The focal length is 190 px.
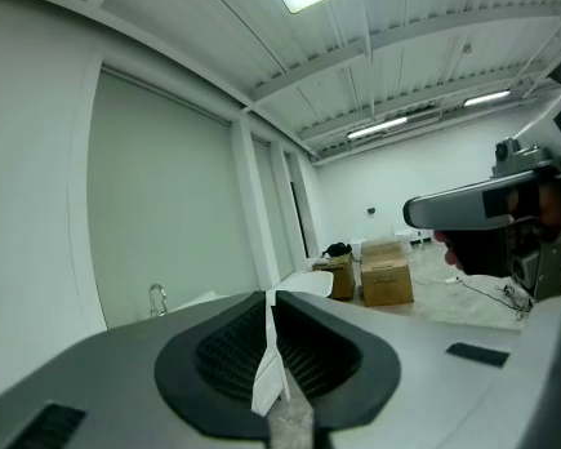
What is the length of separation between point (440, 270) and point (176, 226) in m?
3.631

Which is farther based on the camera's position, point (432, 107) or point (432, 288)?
point (432, 107)

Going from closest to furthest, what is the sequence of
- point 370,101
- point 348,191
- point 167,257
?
1. point 167,257
2. point 370,101
3. point 348,191

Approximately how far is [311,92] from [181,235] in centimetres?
251.6

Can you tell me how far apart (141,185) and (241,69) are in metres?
1.587

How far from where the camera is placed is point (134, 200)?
108.2 centimetres

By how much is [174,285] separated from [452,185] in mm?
6025

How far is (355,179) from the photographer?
4.999 meters

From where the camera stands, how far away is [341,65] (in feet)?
5.407

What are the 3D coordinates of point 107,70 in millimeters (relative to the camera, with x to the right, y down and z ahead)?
(-1221, -1049, 819)

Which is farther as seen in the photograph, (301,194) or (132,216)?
(301,194)

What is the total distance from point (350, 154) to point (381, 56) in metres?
3.047

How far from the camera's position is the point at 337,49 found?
62.32 inches

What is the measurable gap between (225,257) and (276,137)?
2229mm

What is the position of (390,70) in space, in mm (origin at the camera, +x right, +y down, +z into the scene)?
(1584, -2111, 2042)

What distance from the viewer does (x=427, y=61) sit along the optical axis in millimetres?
1831

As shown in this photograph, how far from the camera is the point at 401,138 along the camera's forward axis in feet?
13.576

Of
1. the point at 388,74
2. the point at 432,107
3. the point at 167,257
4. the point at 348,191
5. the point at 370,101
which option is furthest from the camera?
the point at 348,191

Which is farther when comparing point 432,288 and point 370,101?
point 370,101

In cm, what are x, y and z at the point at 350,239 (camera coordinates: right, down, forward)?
(189.0, 42.5, 519.6)

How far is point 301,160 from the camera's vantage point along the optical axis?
13.481ft

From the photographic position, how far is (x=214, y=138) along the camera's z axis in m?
1.926

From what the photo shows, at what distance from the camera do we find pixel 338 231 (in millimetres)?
5286
